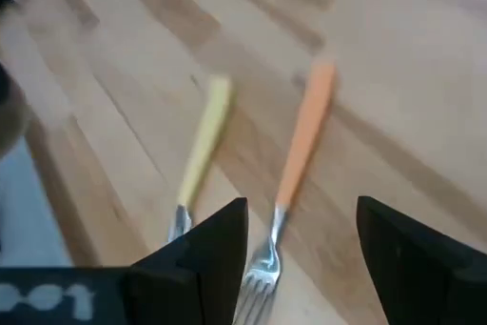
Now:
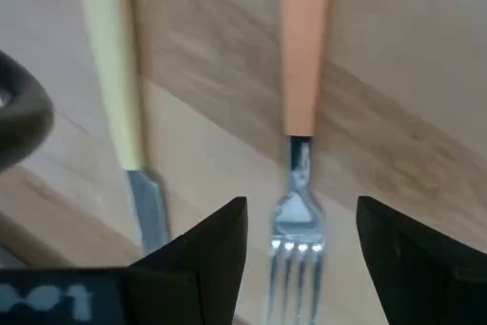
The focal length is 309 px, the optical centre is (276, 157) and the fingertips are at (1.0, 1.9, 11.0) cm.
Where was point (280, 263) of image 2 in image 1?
[246, 291]
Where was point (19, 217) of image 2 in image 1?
[90, 226]
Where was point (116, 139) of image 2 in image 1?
[183, 187]
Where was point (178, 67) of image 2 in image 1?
[233, 160]
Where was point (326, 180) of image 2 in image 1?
[289, 240]
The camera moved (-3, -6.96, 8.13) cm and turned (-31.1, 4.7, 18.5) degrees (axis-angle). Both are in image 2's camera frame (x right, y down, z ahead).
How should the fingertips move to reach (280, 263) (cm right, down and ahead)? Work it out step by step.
In image 1: (246, 291)
Lens distortion: small
Without the rotation = (246, 291) rotated by (31.1, -4.7, -18.5) degrees = (238, 125)
Shift in y = 125 - 263 = -138 px
Pixels from centre = 125 - 157 = -32 px
Depth = (focal length * move down - pixels from centre * move ahead) / shift = (309 * (-6.96) - (-32) * 8.13) / (-138) = (-2150.64 - (-260.16)) / (-138) = -1890.48 / (-138) = 13.7 cm
Right of the camera = (x - centre x) * depth / focal length = (280 - 276) * 13.7 / 309 = 0.2 cm
Down from the camera = (y - centre y) * depth / focal length = (263 - 157) * 13.7 / 309 = 4.7 cm
From the fingertips = (right, down, depth) - fingertips = (0.2, 4.7, 13.7) - (1.0, 1.9, 11.0) = (-0.8, 2.8, 2.7) cm
Would closing now pinch that exact spot? no
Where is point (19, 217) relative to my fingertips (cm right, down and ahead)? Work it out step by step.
In image 1: (90, 226)
Lens distortion: small
Without the rotation = (90, 226) rotated by (31.1, -4.7, -18.5) degrees = (64, 119)
Shift in y = 119 - 217 = -98 px
Pixels from centre = 119 - 157 = -38 px
Depth = (focal length * move down - pixels from centre * move ahead) / shift = (309 * (-6.96) - (-38) * 8.13) / (-98) = (-2150.64 - (-308.94)) / (-98) = -1841.7 / (-98) = 18.8 cm
Right of the camera ~ -15.9 cm
Down from the camera ~ 3.7 cm
From the fingertips = (right, down, depth) - fingertips = (-15.9, 3.7, 18.8) - (1.0, 1.9, 11.0) = (-16.9, 1.8, 7.8) cm
Would closing now pinch that exact spot? no
